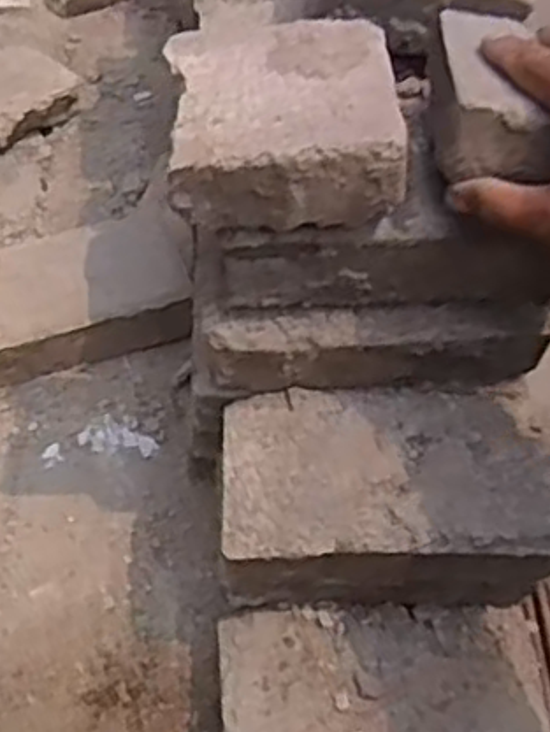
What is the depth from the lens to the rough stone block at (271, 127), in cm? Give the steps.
Opposite edges: (172, 127), (408, 127)
Actual size across the view ≈ 12.4 cm
Size in the image = 408 - 172 = 236 px
Focal length ≈ 1000 px
Distance = focal length * actual size / size in the image = 1000 * 12.4 / 236 = 52.5 cm
